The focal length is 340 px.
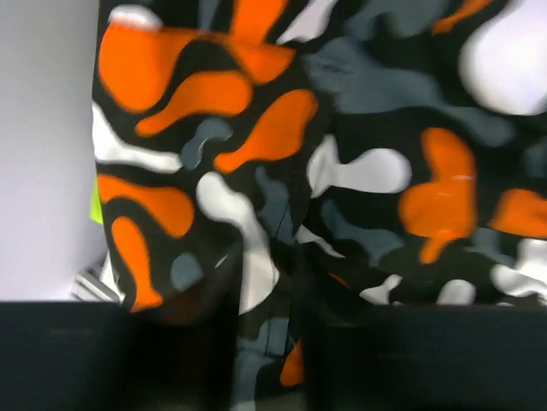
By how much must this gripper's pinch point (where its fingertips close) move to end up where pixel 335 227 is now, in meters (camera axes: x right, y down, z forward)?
(0.029, -0.010, -0.009)

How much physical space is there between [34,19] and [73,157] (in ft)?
0.402

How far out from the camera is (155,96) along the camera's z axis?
12.9 centimetres

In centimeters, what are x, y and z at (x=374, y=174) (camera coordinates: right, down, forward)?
(3.9, -1.3, 13.0)

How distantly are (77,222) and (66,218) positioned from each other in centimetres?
2.2

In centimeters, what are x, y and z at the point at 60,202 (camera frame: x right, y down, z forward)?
(-19.7, -0.4, 30.6)

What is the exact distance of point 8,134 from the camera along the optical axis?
215 mm

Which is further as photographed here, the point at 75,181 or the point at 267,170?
the point at 75,181

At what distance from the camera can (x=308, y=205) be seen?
136 millimetres

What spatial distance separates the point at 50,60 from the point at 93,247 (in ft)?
0.878

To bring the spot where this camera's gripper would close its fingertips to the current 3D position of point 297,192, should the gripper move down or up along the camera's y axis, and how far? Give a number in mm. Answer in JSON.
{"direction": "up", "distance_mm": 24}

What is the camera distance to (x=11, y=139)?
22.0 cm

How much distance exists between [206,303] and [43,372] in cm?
5.1

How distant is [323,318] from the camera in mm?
67

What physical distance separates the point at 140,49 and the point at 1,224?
0.747 ft

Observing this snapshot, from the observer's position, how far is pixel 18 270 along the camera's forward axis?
317mm

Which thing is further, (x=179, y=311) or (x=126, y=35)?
(x=126, y=35)

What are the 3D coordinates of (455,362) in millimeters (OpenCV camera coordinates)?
(17, 15, 32)

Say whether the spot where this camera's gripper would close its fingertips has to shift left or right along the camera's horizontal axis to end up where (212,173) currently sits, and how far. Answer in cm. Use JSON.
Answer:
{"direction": "left", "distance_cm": 2.2}

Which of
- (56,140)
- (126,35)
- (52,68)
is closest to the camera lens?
(126,35)

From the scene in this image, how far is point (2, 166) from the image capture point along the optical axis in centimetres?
22.7

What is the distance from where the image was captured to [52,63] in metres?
0.211

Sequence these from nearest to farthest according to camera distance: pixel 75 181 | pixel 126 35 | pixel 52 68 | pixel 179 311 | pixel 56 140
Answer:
1. pixel 179 311
2. pixel 126 35
3. pixel 52 68
4. pixel 56 140
5. pixel 75 181

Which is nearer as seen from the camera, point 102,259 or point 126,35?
point 126,35

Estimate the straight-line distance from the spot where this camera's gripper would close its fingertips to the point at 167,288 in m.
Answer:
0.053

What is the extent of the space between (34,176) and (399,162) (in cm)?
26.9

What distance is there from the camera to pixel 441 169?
12.8 cm
